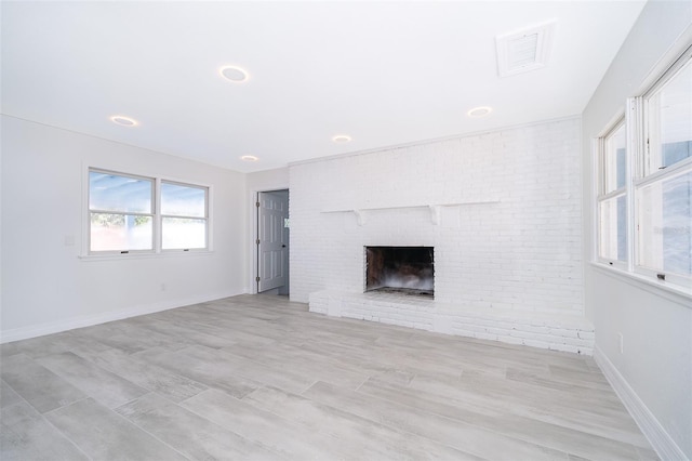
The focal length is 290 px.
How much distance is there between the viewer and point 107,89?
270cm

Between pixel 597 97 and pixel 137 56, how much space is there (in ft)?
12.8

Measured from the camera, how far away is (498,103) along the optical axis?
296 cm

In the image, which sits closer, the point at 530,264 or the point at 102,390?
the point at 102,390

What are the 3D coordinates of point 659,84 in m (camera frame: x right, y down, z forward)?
(1.84, -0.85, 1.73)

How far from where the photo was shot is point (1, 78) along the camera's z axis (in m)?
2.53

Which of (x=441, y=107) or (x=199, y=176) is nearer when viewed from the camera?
(x=441, y=107)

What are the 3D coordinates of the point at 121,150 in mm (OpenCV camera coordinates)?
(-3271, -1159, 4293)

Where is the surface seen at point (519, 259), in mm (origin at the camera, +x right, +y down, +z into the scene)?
(2091, 345, 3549)

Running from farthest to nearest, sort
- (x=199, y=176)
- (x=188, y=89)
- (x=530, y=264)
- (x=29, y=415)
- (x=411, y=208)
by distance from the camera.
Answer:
(x=199, y=176) → (x=411, y=208) → (x=530, y=264) → (x=188, y=89) → (x=29, y=415)

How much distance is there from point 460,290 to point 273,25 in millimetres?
3514

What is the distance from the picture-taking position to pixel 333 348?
307 centimetres

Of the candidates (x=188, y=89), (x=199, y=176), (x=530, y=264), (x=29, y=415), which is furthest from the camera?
(x=199, y=176)

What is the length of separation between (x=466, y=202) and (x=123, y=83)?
3.83m

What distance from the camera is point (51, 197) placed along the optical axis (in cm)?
363

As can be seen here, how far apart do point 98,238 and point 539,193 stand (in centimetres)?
577

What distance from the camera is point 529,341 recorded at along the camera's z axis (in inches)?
123

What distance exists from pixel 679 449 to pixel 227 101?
3911mm

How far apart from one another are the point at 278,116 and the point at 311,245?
7.87 feet

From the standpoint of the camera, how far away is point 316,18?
185cm

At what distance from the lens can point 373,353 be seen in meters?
2.94

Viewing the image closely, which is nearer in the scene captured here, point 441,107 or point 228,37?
point 228,37

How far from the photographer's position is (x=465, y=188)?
384 cm
